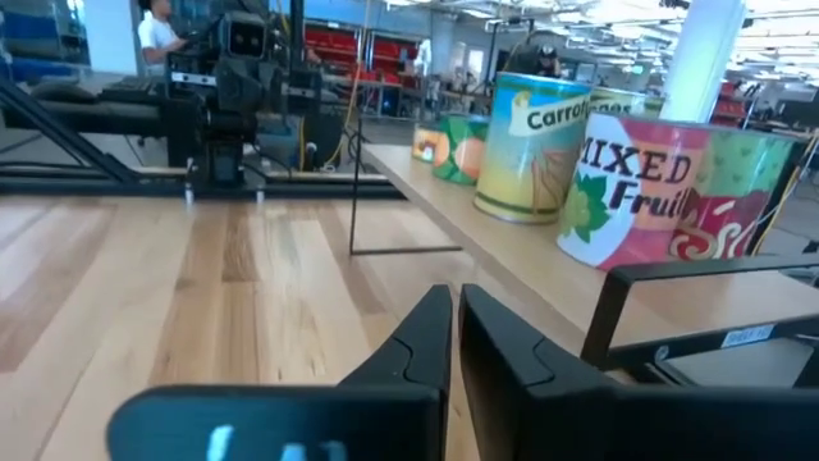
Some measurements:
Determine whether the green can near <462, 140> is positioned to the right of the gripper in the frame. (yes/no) yes
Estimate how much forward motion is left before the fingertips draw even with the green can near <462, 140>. approximately 11.3 in
